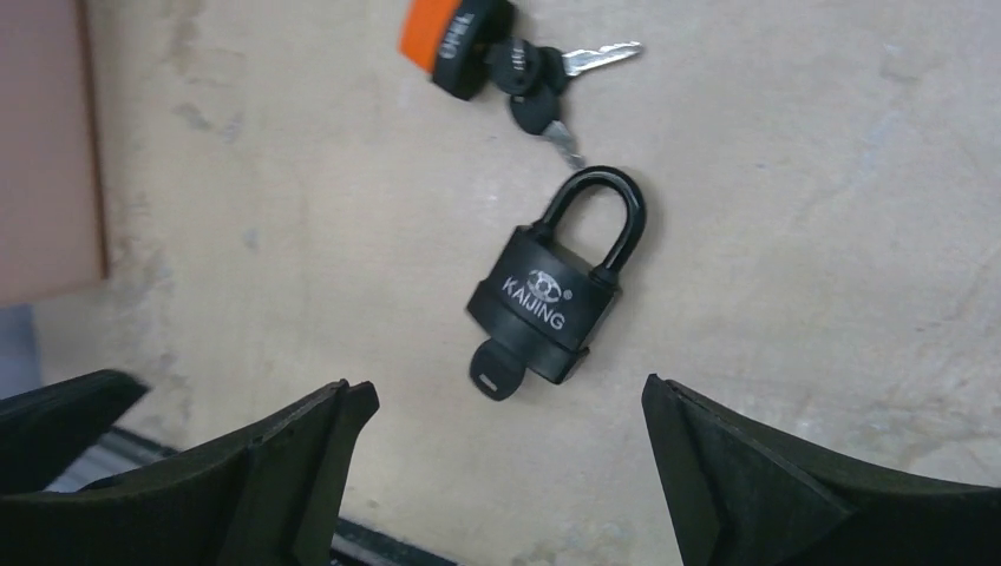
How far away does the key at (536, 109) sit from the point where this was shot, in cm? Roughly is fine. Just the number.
22
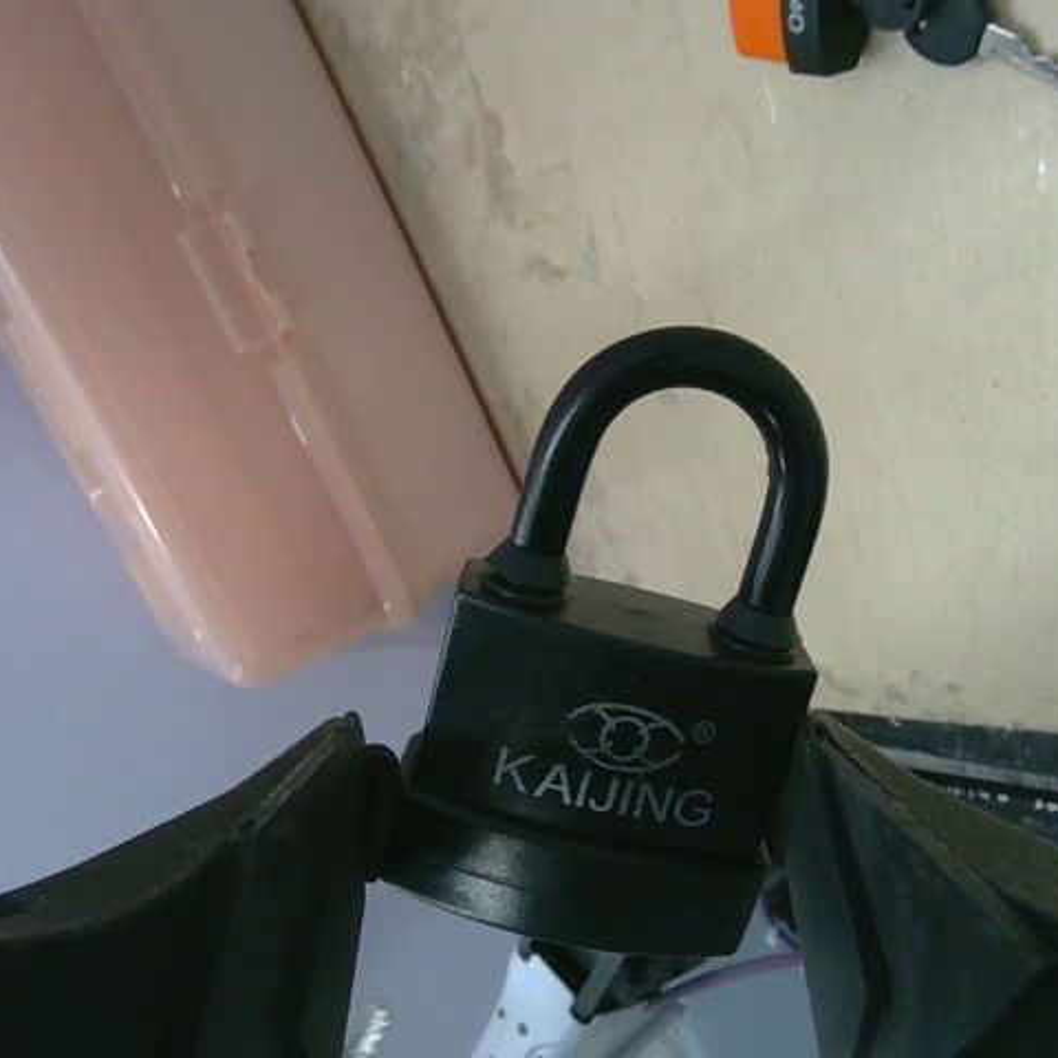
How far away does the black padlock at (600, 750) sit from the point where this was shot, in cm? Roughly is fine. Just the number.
13
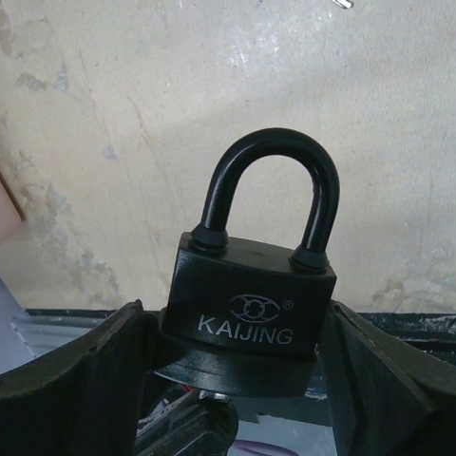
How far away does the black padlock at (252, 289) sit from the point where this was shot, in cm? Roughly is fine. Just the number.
13
